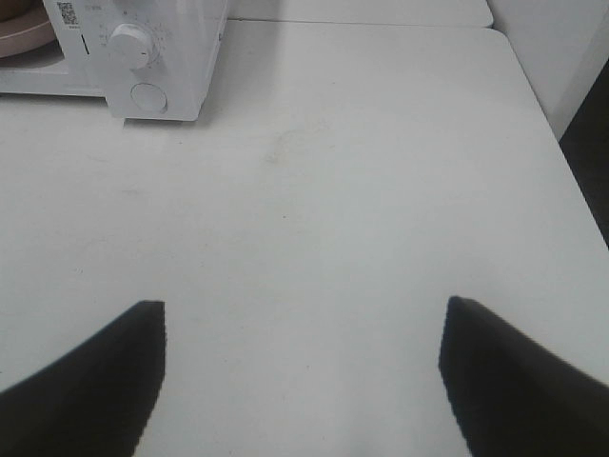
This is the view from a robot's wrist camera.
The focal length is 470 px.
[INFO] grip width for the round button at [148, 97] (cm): 3.5
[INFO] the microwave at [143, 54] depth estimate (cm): 43.2
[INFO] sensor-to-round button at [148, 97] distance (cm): 48.7
